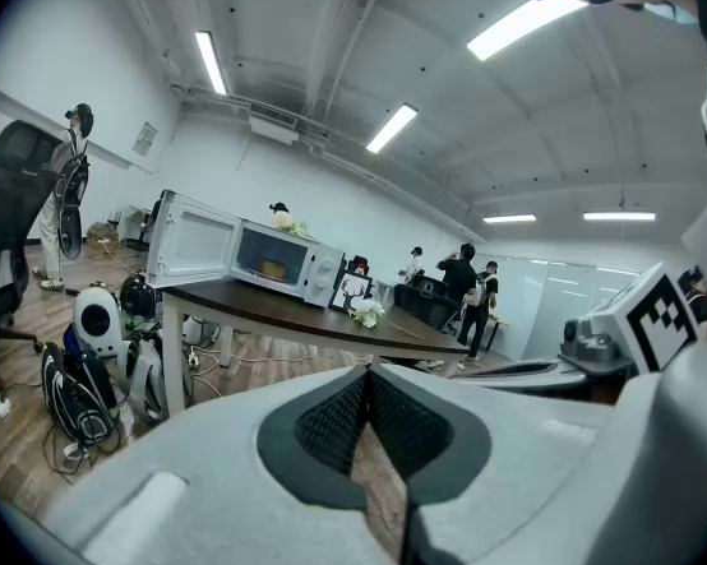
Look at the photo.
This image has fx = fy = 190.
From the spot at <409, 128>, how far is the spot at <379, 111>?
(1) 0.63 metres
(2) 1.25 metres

1

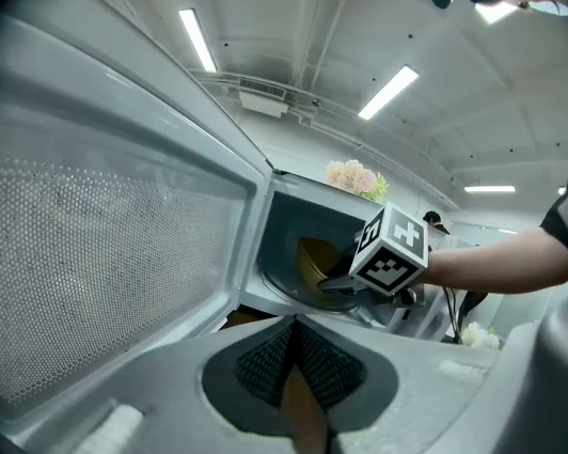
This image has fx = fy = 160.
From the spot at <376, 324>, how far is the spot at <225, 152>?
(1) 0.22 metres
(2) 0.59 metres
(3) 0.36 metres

3

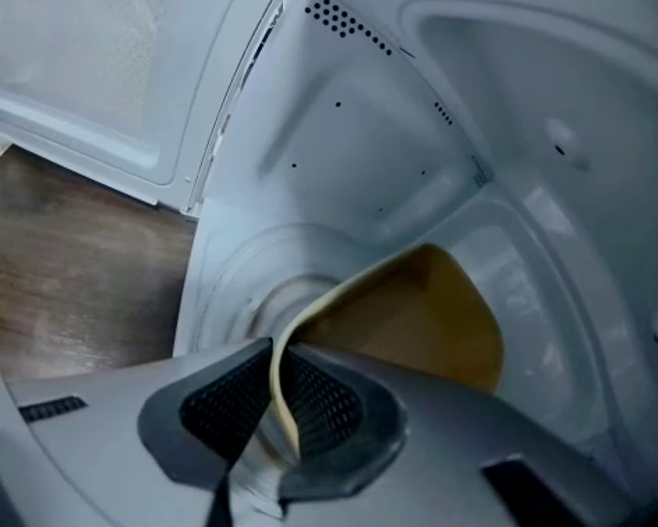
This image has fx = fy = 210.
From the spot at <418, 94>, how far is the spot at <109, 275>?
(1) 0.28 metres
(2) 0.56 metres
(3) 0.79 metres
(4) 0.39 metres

1

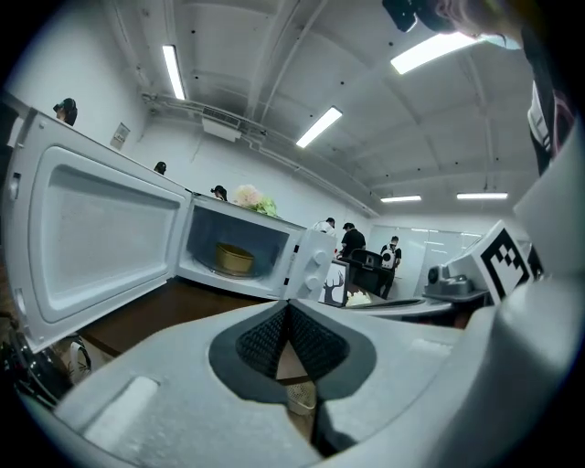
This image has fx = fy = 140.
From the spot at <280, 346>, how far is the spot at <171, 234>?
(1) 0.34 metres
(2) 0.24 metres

1

